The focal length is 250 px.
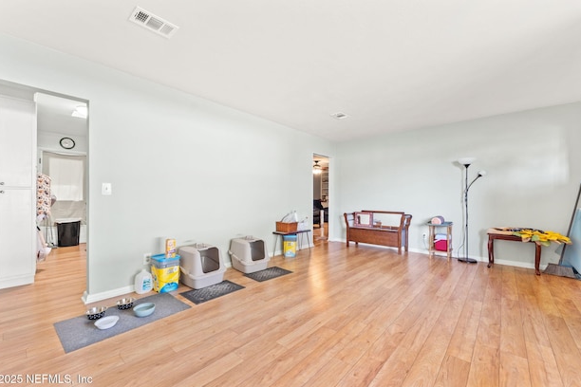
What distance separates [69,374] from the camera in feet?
5.04

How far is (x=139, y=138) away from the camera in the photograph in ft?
9.66

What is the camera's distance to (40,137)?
199 inches

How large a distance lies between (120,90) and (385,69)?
2.89 metres

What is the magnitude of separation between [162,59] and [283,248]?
3.34m

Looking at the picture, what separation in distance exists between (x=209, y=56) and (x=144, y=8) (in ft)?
2.26

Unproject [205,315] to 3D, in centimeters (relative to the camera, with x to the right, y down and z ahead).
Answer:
(-77, 110, 228)

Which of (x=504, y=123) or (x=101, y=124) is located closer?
(x=101, y=124)

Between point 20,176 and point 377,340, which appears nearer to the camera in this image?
point 377,340

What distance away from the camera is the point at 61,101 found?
349 centimetres

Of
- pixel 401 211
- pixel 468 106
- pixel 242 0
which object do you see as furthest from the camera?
pixel 401 211

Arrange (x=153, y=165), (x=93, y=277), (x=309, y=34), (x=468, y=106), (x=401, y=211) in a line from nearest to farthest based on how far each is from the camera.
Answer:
(x=309, y=34) → (x=93, y=277) → (x=153, y=165) → (x=468, y=106) → (x=401, y=211)

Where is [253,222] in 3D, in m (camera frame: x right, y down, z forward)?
(-0.63, 0.49, 4.27)

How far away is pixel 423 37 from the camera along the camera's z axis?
7.04ft

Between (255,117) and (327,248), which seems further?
(327,248)

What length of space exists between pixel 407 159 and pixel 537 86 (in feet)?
7.29

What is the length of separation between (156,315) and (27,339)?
0.85 metres

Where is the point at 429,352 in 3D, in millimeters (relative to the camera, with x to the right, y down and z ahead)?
(971, 1112, 1761)

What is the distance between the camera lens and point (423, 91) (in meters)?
3.25

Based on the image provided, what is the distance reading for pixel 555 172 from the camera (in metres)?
3.75

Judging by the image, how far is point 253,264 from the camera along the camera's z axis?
139 inches

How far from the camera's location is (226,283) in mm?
3109

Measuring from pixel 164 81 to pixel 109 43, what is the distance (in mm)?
755
